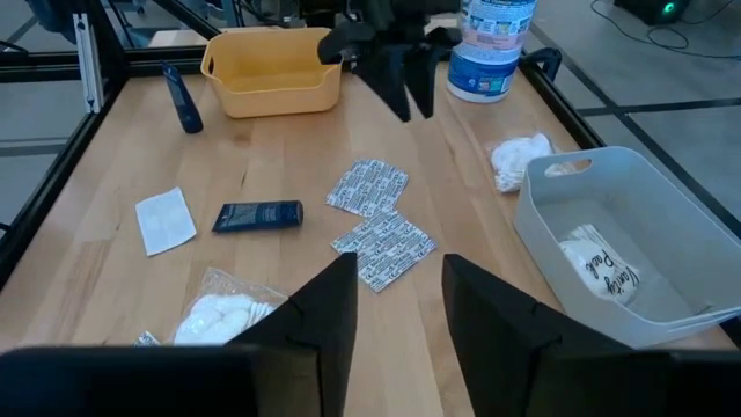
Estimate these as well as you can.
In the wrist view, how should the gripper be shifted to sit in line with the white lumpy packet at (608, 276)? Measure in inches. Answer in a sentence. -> Slide 8.9 inches to the right and 5.5 inches down.
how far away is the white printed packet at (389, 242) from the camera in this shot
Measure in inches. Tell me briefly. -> Around 16.8 inches.
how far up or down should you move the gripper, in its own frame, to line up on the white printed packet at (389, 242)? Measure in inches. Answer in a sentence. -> The gripper's vertical error to the white printed packet at (389, 242), expressed in its own frame, is 5.2 inches down.
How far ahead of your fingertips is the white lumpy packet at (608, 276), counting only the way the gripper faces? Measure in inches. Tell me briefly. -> 9.0 inches from the fingertips.
